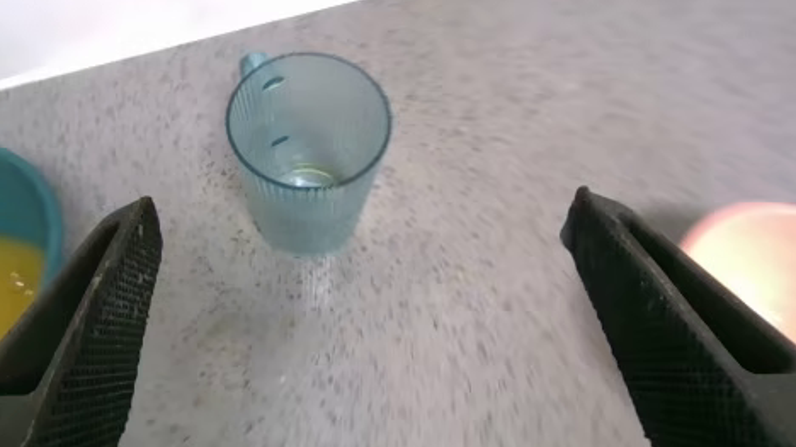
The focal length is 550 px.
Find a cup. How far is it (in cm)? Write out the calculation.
Pixel: (308, 107)
Edges: (308, 53), (308, 254)
Size in pixels = 254 - 53 = 201 px
Real size ~ 12.5 cm
Depth = focal length * real size / size in pixels = 550 * 12.5 / 201 = 34.2 cm
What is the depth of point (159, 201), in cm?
38.4
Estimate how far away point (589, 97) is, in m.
0.42
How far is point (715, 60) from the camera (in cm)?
44.2
